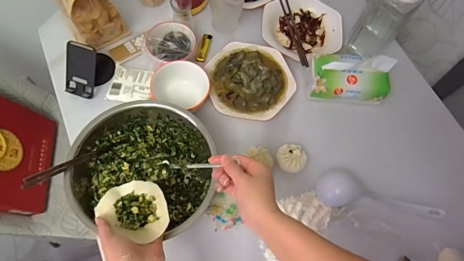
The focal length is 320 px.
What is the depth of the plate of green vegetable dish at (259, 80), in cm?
74.5
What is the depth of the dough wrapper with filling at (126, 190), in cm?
50.3
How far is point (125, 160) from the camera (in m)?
0.57
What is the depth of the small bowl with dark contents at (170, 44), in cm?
74.5
